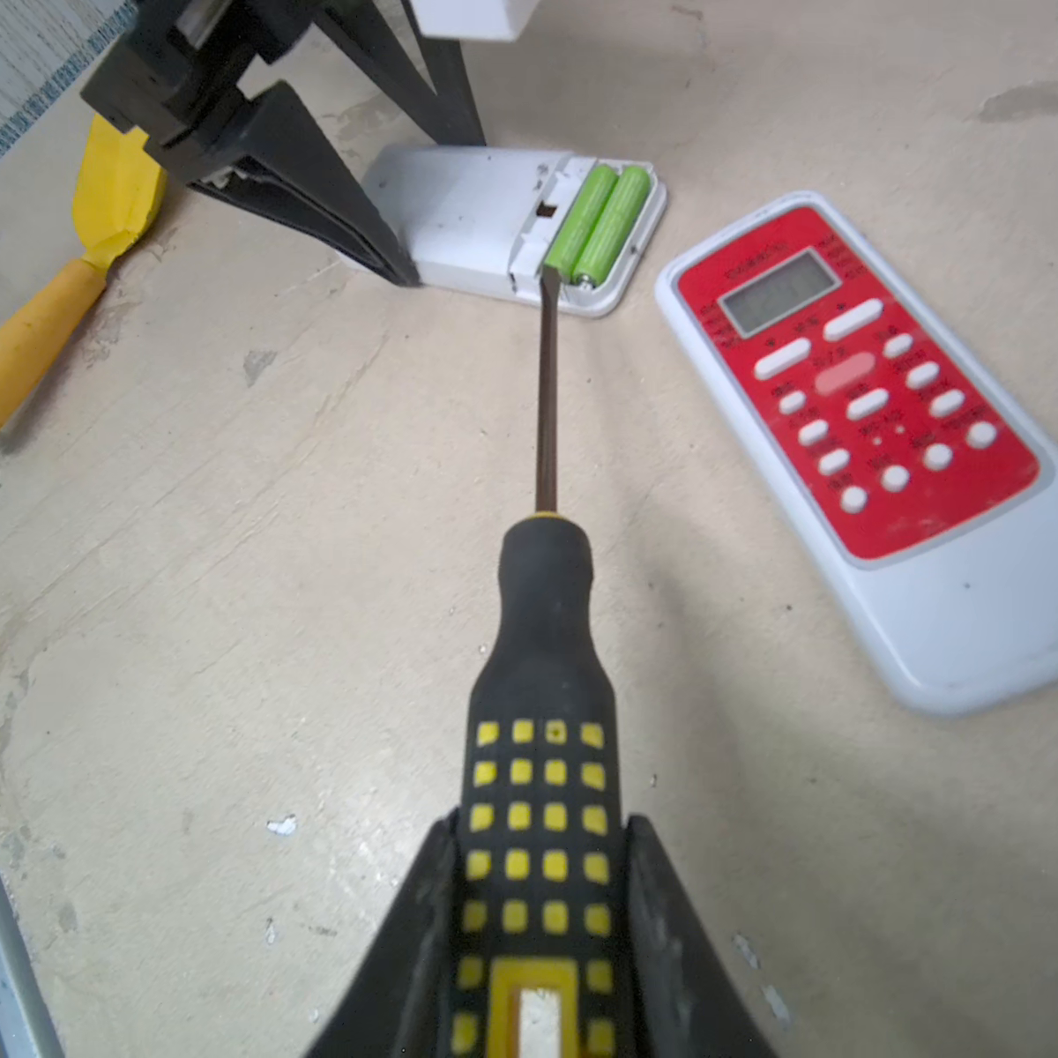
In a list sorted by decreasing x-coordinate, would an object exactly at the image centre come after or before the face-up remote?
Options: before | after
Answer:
after
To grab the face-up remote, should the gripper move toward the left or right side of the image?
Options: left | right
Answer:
right
